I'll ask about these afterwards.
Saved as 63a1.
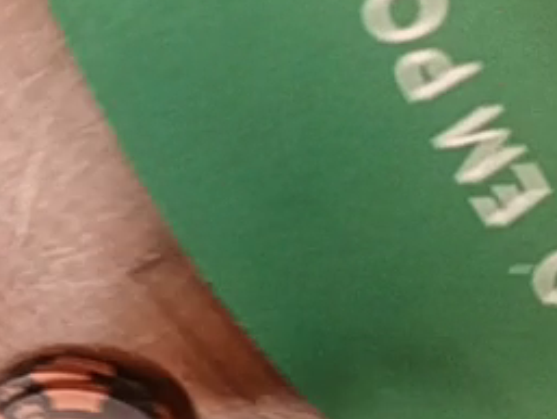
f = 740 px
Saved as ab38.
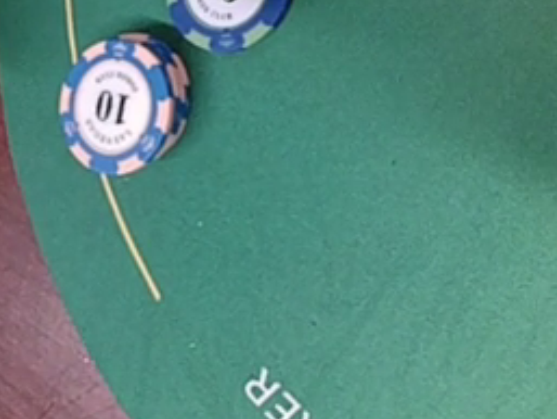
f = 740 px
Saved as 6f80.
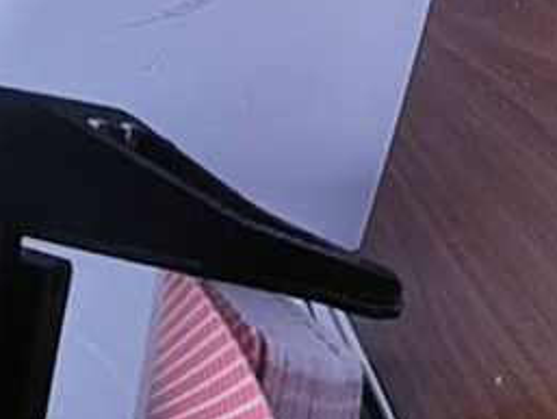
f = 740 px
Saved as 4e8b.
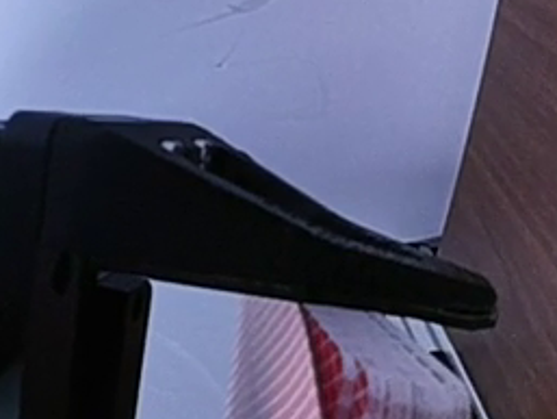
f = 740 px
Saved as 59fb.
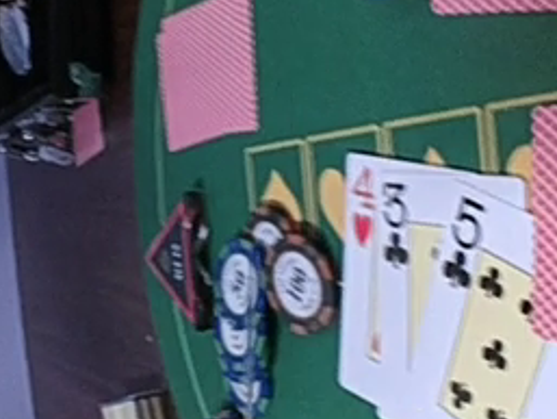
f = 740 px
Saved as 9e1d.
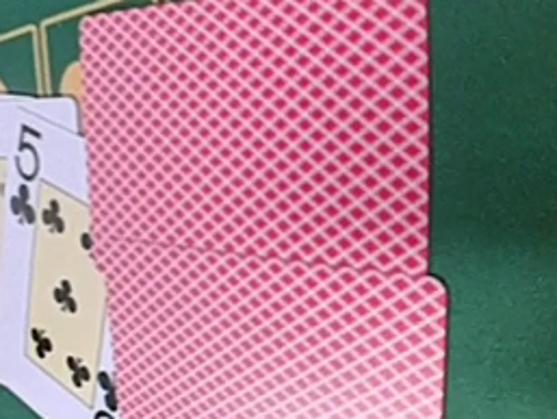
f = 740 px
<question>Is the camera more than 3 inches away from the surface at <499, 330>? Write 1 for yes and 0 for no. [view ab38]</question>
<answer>1</answer>
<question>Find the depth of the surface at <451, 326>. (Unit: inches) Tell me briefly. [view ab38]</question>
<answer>The depth is 7.4 inches.</answer>
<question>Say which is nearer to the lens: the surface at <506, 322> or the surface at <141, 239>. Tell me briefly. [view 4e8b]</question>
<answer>That's the surface at <141, 239>.</answer>
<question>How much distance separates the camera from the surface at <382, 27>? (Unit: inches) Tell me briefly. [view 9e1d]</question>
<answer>Around 4.9 inches.</answer>
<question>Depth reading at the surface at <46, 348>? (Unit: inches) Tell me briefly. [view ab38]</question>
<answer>That's 9.8 inches.</answer>
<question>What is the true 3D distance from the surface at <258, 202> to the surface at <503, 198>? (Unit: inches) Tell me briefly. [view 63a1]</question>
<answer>Around 1.6 inches.</answer>
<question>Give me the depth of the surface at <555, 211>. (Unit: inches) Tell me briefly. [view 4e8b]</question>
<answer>Estimated at 15.6 inches.</answer>
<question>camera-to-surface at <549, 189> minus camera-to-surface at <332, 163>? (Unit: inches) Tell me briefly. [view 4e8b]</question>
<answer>Close to -6.6 inches.</answer>
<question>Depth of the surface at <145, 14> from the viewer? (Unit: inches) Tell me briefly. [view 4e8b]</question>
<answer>It's roughly 19.2 inches from the lens.</answer>
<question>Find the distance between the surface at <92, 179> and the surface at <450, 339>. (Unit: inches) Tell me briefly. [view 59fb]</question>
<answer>Looks like 13.4 inches.</answer>
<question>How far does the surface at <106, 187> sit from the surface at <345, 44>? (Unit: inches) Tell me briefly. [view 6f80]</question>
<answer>Close to 17.3 inches.</answer>
